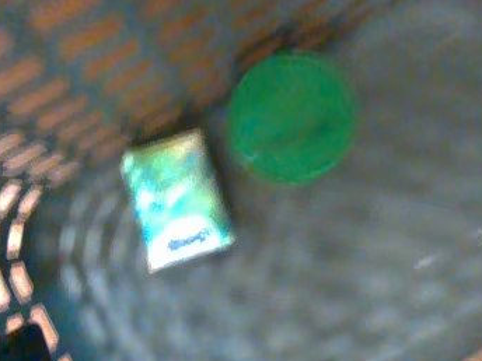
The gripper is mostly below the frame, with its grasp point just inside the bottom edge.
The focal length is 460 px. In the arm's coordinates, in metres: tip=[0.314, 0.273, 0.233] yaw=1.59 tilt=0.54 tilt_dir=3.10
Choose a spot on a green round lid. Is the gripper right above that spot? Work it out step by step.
Green round lid: at (293, 98)
Spot straight below the gripper: (264, 261)
Gap right in the image ~ 0.014 m
Gap up in the image ~ 0.092 m
Image right, in the arm's axes = (cos(yaw), sin(yaw)) = (cos(1.59), sin(1.59)) = (-0.019, 1.000)
Image up, in the arm's axes = (-sin(yaw), cos(yaw)) = (-1.000, -0.019)
Move = gap right * image right + gap up * image up = 0.014 * (-0.019, 1.000) + 0.092 * (-1.000, -0.019) = (-0.092, 0.012) m
Goal = tip + move = (0.314, 0.273) + (-0.092, 0.012) = (0.222, 0.285) m
Length of the move = sqrt((-0.092)**2 + 0.012**2) = 0.093 m
Lined up (within 0.02 m)? 0.093 >= 0.02, so no
